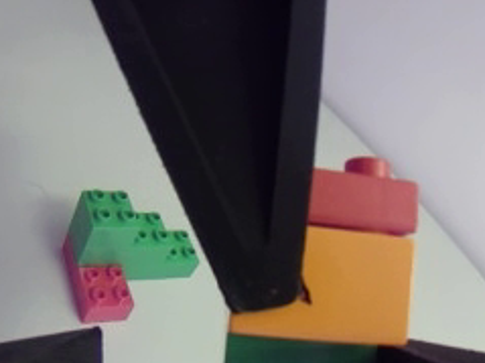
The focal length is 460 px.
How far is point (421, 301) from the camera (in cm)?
49.0
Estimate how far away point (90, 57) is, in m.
0.513
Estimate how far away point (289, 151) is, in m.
0.066
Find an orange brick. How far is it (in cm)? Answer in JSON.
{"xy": [358, 264], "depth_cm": 7.6}
